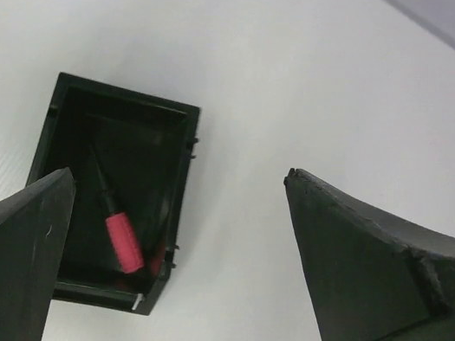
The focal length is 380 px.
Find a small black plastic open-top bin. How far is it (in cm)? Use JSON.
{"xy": [138, 126], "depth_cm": 37.6}
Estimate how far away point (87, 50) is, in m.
0.383
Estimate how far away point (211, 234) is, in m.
0.375
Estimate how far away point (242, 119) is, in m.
0.407
